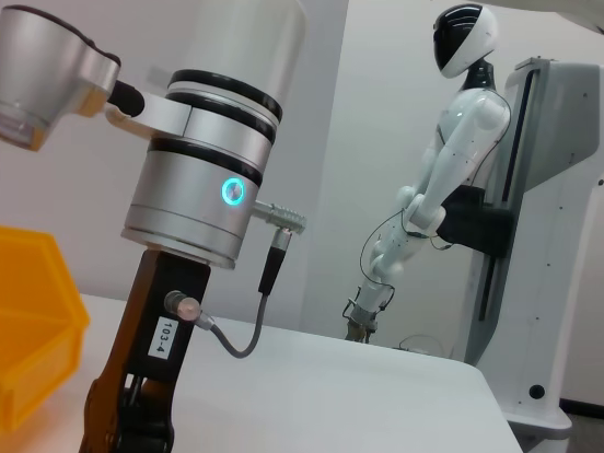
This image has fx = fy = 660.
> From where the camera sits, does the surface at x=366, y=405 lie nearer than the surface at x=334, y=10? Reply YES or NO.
YES
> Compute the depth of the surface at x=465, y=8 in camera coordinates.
1989 mm
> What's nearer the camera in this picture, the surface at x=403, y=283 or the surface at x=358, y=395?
the surface at x=358, y=395
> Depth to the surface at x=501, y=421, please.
590 mm
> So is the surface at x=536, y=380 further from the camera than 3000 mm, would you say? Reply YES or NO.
NO
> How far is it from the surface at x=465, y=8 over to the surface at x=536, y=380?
1124 mm
